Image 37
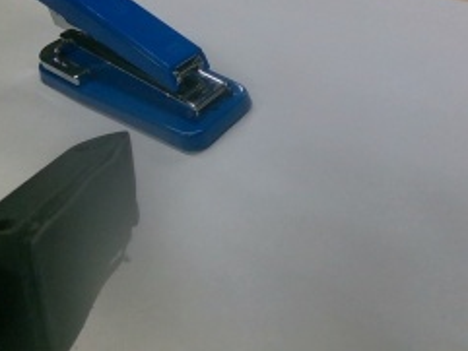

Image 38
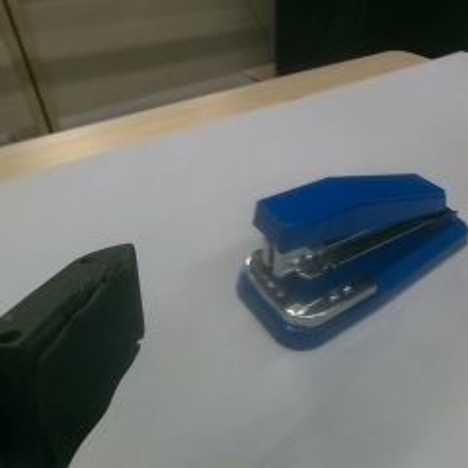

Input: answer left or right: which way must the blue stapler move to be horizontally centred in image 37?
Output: Right
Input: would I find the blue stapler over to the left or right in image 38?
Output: Right
